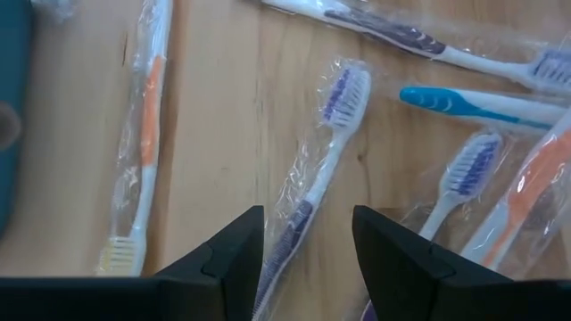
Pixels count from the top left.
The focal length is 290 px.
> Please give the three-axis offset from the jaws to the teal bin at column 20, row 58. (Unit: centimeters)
Left 16.9 cm, up 5.6 cm, forward 8.5 cm
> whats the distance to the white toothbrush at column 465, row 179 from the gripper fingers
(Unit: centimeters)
Roughly 7.0 cm
